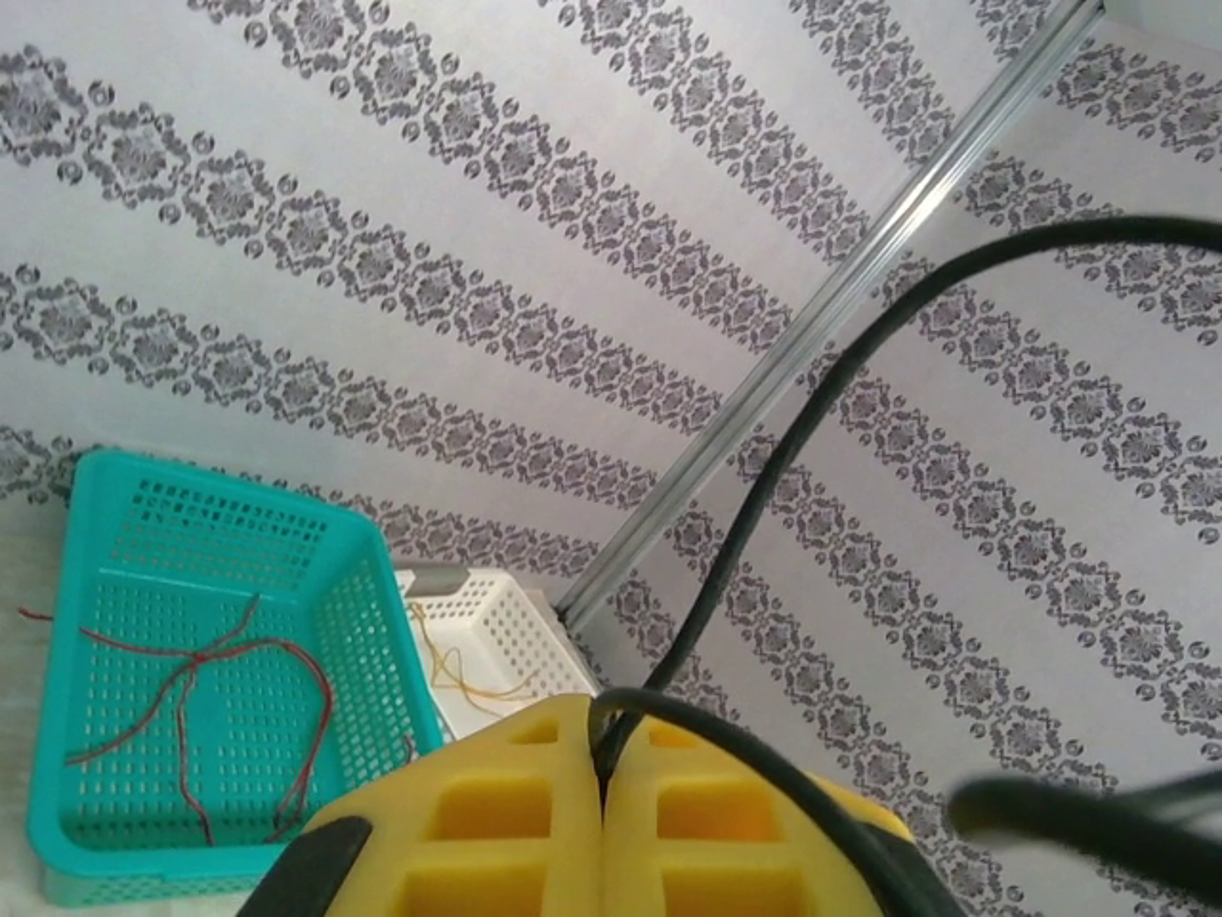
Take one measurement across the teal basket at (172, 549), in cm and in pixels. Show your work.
Actual span ≈ 26.1 cm
Edge pixels: (48, 672), (438, 727)
Span in pixels = √((438 - 48)² + (727 - 672)²) = 394 px
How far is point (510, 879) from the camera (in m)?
0.06
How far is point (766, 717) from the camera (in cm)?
88.0
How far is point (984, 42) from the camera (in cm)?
77.8
